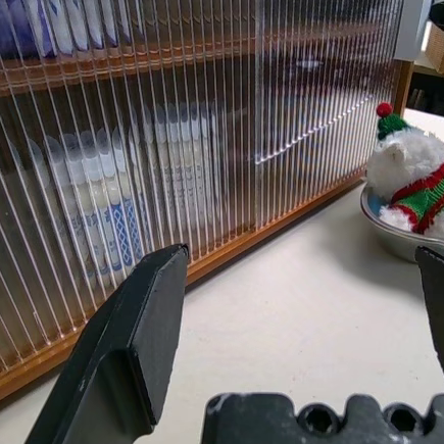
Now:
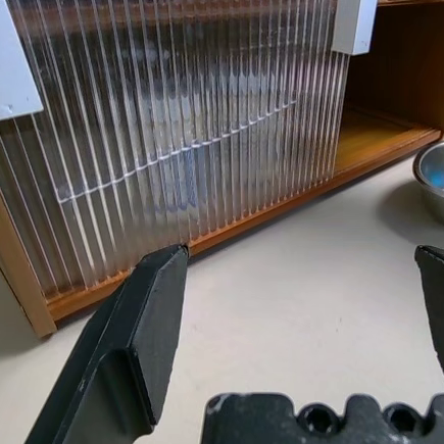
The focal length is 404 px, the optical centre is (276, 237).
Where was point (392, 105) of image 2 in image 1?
hidden
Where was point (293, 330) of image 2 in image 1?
hidden
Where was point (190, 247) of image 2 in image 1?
hidden
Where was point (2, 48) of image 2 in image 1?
out of view
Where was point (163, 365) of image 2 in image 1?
on the gripper
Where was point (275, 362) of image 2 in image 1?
hidden
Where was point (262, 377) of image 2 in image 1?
out of view
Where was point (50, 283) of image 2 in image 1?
out of view
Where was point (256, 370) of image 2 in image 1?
out of view
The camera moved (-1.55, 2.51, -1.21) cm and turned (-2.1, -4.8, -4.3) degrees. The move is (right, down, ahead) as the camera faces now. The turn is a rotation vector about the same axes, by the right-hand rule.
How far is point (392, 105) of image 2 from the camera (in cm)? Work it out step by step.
Match in image 1: hidden, so can't triangulate
Depth ≈ 51.7 cm
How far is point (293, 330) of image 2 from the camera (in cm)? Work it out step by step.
Match in image 1: hidden, so can't triangulate
Depth ≈ 23.7 cm
